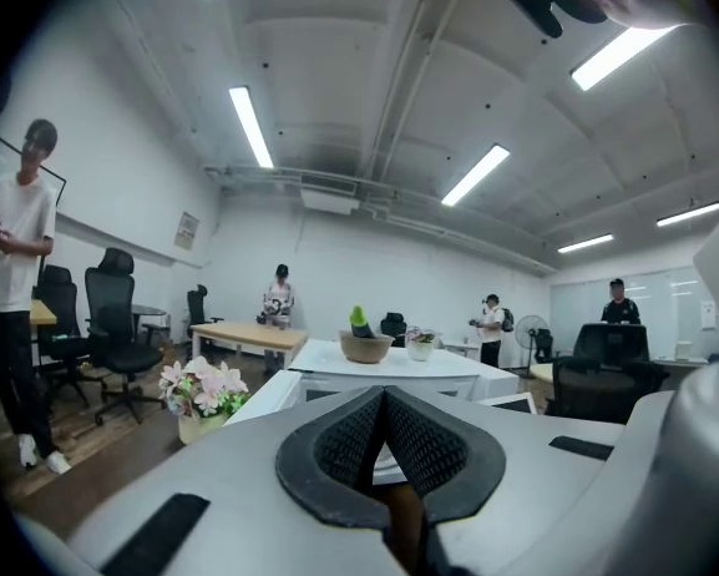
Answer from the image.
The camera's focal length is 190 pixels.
The z-distance from the camera to the surface at (430, 152) is 2.55 m.
The surface at (223, 243) appears at a camera distance of 3.40 m.
The distance from the surface at (278, 339) to the surface at (285, 205) is 3.01 m.
The surface at (520, 367) lies at roughly 3.59 m from the camera.
Looking at the surface at (278, 392) and the surface at (494, 276), the camera sits closer to the surface at (278, 392).
Out of the surface at (278, 339) and the surface at (285, 205), closest to the camera is the surface at (278, 339).
distance from the surface at (278, 392) to the surface at (494, 276) is roughly 4.98 m
